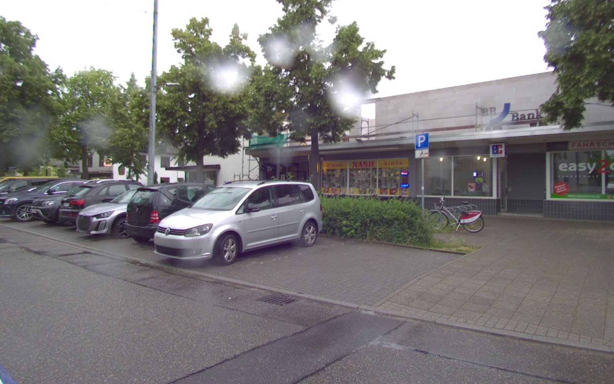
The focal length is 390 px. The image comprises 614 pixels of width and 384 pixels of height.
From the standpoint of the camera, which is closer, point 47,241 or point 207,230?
point 207,230

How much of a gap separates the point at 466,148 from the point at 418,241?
11.3 metres

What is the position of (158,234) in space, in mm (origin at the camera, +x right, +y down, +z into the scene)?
(-2927, 811, 7577)

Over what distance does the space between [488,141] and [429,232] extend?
9941 millimetres

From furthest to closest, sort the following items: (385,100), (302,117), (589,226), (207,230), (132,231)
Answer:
(385,100) → (302,117) → (589,226) → (132,231) → (207,230)

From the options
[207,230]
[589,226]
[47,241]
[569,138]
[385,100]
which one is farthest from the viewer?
[385,100]

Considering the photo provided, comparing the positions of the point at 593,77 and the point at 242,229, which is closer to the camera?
the point at 242,229

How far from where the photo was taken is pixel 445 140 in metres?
18.6

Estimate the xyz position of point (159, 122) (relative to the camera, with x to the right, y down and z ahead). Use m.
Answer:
(-7.96, -3.61, 20.41)

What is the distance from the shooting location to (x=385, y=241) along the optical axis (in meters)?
10.3

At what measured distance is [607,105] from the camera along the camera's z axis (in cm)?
1571

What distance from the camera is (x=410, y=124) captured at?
68.5 feet

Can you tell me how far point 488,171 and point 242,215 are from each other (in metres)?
18.5

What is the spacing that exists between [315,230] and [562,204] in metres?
13.0

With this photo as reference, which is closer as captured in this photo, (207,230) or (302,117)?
(207,230)

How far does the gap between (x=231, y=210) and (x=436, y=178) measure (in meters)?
15.5

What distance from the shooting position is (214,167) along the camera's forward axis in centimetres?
3638

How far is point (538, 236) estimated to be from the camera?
11.4 metres

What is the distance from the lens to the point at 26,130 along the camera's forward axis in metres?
26.1

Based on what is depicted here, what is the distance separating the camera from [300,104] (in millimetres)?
16799

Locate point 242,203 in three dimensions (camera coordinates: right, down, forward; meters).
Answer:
(-1.33, 0.23, 7.93)

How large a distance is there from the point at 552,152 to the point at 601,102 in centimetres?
279

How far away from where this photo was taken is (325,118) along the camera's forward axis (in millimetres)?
16117
